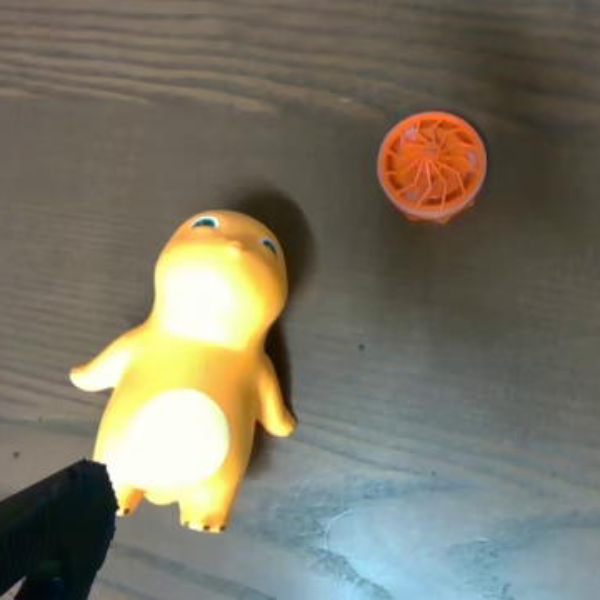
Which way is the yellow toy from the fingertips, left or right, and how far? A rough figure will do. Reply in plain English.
Laterally, the yellow toy lies away from the gripper tips by 0.07 m to the left.
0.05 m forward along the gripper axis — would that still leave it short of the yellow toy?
Yep.
